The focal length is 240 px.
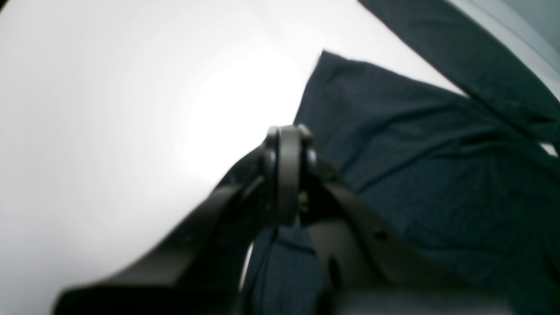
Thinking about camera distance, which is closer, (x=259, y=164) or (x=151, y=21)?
(x=259, y=164)

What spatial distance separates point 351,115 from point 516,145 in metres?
0.235

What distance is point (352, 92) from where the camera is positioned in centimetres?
25.3

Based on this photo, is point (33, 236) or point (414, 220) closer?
point (33, 236)

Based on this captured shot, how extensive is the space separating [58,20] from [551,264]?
57.0 cm

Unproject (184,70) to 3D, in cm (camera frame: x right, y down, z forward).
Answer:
(-8.8, -8.0, 22.3)

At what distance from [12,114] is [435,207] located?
0.383 meters

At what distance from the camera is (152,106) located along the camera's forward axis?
20.8 centimetres

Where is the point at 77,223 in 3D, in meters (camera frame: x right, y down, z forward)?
(-0.146, 0.048, 0.174)

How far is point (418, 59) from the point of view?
0.967 ft

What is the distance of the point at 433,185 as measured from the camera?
0.251 meters

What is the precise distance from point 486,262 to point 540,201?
12.7 cm

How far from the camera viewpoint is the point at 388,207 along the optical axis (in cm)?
23.3

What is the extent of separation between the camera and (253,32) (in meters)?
0.250

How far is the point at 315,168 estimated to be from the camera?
9.4 centimetres

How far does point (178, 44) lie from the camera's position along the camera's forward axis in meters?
0.229

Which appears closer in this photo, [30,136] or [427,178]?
[30,136]

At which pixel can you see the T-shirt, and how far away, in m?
(438, 175), 0.256 m
